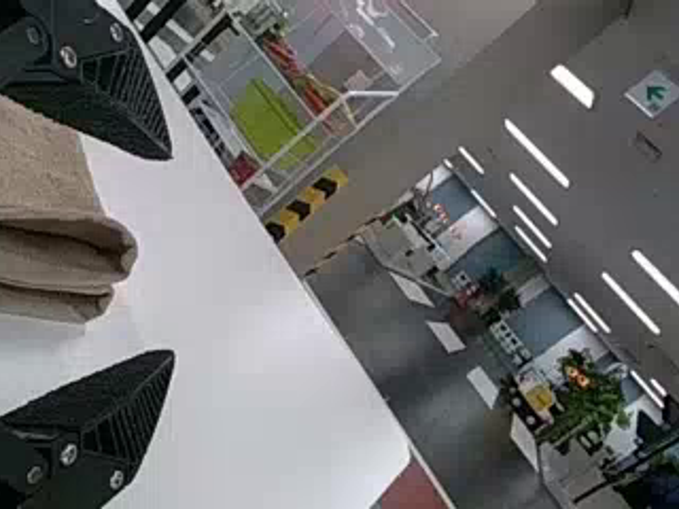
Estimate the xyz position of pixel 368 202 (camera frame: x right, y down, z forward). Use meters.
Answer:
(0.182, -0.329, 2.919)

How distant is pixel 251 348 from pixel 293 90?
1.542m

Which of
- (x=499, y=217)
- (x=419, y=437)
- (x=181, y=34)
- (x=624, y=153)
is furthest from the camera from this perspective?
(x=499, y=217)

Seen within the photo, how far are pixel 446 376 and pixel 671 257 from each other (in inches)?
108.48

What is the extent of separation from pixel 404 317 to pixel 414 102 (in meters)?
3.759

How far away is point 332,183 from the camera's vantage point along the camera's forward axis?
2475 millimetres

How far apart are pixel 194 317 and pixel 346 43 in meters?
2.491

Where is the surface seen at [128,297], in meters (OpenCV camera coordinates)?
(-0.163, 0.034, 0.357)

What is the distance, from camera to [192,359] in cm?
36.9

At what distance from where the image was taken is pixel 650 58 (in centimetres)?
289.4

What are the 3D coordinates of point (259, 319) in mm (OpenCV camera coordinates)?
(-89, 72, 516)

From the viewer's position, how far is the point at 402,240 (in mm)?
7369

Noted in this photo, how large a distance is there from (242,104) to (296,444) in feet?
5.652

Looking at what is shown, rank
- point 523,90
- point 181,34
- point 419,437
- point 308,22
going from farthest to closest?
point 181,34 > point 419,437 > point 523,90 > point 308,22

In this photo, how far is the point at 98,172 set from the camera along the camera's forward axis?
44.3 centimetres

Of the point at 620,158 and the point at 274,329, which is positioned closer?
the point at 274,329

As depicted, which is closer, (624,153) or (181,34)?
(624,153)

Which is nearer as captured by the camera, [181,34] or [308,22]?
[308,22]

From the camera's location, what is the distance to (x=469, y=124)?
2.816 metres

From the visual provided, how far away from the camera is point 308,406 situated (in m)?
0.470

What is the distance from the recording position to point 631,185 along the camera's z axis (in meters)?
4.447

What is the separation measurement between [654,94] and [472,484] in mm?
3034

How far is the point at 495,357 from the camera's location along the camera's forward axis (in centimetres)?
844.5
